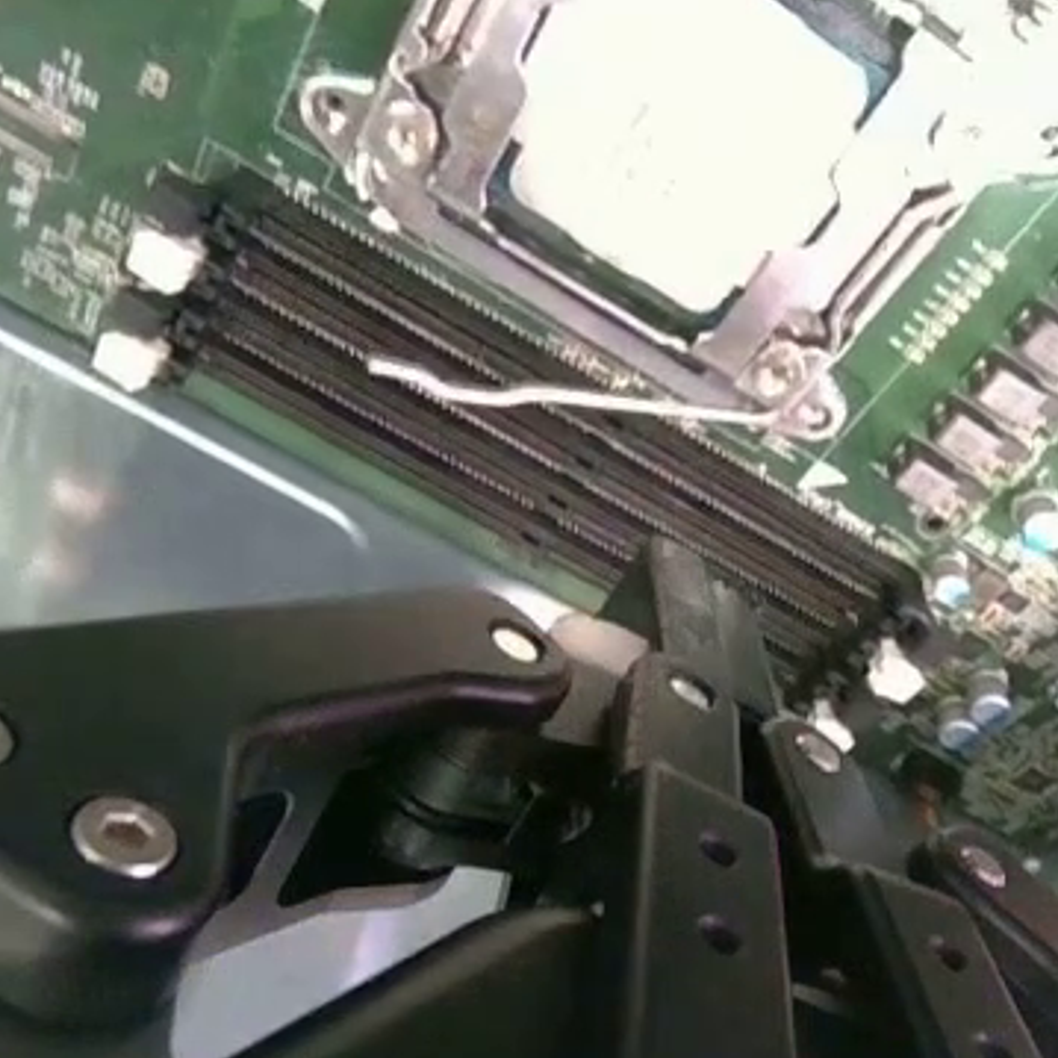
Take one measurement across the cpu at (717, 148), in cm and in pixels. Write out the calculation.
Real span: about 4.8 cm
Opposite edges: (547, 35), (819, 217)
Apparent span = sqrt((819 - 547)^2 + (217 - 35)^2) = 327 px
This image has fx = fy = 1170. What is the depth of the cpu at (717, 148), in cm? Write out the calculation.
Distance from the camera = focal length * real span / apparent span = 1170 * 4.8 / 327 = 17.2 cm
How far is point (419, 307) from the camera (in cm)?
20.1
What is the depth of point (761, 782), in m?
0.122
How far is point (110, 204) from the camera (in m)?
0.196
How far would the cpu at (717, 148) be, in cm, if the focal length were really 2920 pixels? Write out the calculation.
Distance from the camera = focal length * real span / apparent span = 2920 * 4.8 / 327 = 42.9 cm
